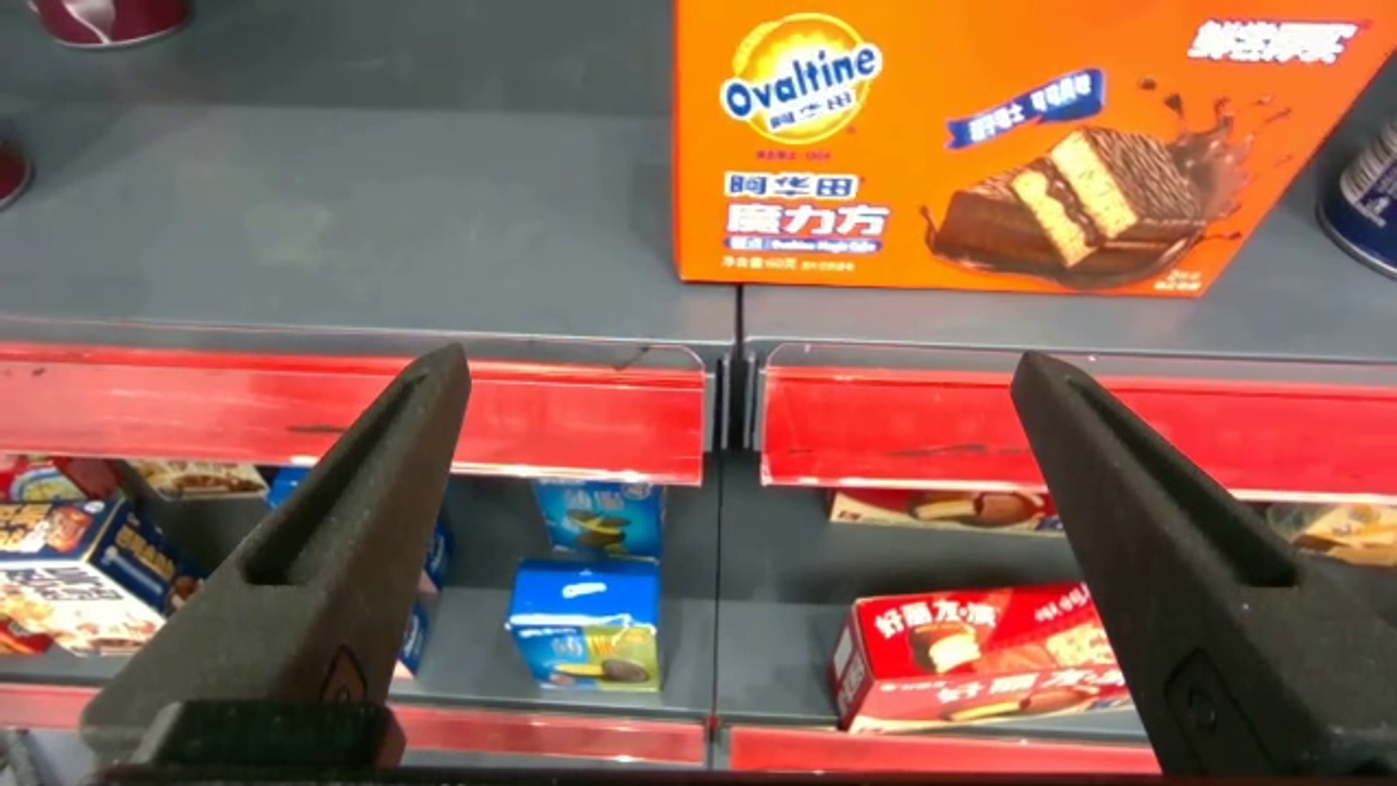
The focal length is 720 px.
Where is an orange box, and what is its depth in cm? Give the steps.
Pixel: (1020, 145)
Edge pixels: (677, 148), (1312, 148)
Size in the image = 1312 − 677 = 635 px
Real size ≈ 17.2 cm
Depth = focal length × real size ÷ size in the image = 720 × 17.2 ÷ 635 = 19.5 cm
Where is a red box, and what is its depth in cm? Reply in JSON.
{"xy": [972, 656], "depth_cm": 45.9}
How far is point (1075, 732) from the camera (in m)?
0.51
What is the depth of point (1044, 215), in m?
0.21
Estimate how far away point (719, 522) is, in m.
0.63
